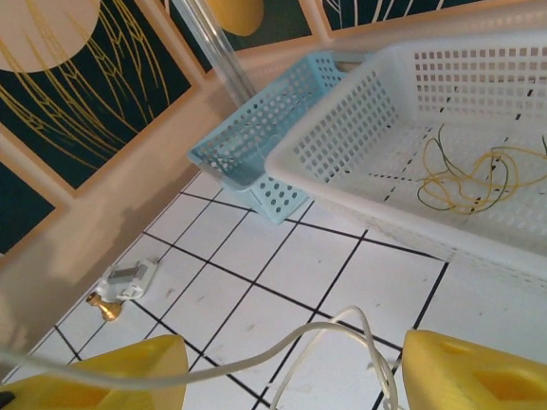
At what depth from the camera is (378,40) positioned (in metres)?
0.57

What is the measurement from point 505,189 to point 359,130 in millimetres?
190

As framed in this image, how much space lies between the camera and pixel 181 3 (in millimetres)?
727

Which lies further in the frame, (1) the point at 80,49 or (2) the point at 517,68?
(1) the point at 80,49

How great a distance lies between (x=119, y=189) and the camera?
0.71 metres

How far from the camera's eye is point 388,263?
38.5 cm

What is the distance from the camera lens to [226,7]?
715 millimetres

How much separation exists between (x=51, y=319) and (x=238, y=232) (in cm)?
40.0

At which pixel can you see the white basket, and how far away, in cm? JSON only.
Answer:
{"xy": [322, 126], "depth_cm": 46.4}

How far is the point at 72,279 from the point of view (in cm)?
68.1

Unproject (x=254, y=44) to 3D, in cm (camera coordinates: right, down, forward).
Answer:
(-3.7, -31.6, 74.3)

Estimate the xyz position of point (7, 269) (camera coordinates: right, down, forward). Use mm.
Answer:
(-432, 105, 611)

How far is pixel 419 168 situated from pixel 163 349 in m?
0.43

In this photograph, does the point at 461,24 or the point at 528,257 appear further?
the point at 461,24

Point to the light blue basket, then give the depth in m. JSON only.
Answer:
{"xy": [257, 140], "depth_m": 0.668}

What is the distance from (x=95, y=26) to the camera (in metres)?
0.65

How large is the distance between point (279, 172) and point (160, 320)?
0.842 ft

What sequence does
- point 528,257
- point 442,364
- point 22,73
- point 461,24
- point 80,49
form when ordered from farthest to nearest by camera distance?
point 80,49
point 22,73
point 461,24
point 528,257
point 442,364

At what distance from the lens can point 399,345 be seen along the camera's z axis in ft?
1.05
